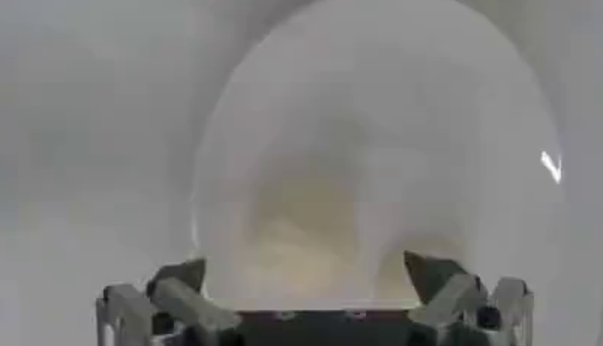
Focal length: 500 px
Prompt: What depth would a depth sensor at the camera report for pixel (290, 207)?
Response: Approx. 35.3 cm.

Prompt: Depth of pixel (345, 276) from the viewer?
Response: Approx. 37.1 cm.

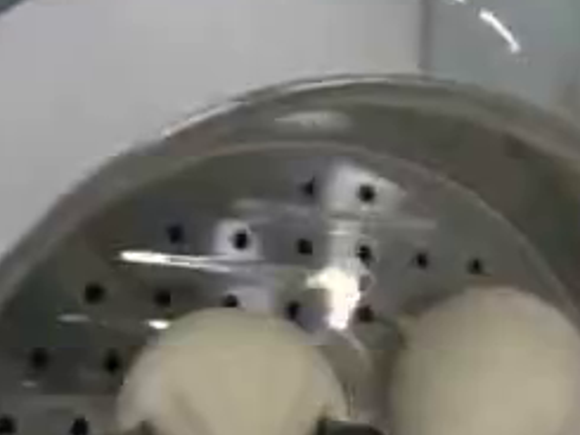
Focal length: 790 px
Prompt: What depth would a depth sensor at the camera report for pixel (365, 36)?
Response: Approx. 49.1 cm.

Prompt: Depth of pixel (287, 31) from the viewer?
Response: Approx. 47.2 cm.

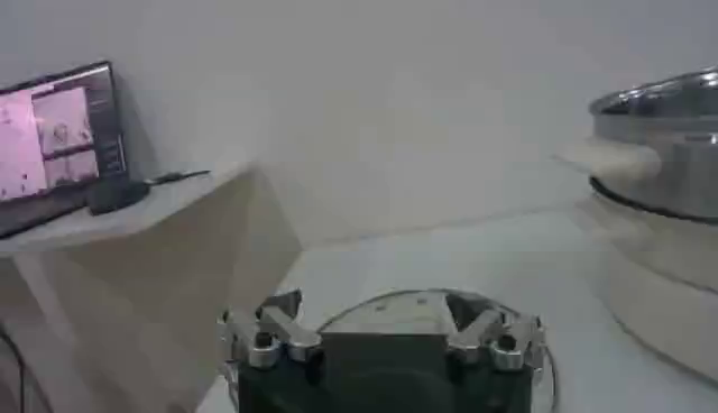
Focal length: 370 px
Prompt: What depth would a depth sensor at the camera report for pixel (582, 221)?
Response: Approx. 34.2 cm.

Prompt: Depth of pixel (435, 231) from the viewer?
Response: Approx. 71.3 cm.

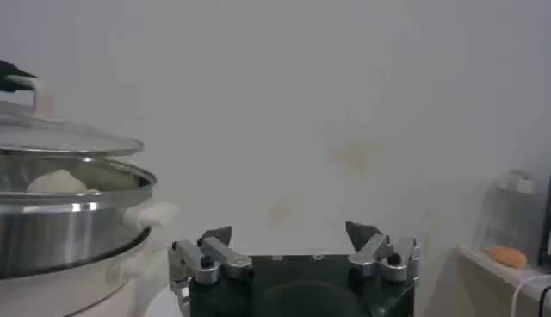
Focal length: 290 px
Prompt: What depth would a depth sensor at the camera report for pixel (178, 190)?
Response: Approx. 68.6 cm.

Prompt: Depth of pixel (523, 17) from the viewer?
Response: Approx. 62.1 cm.

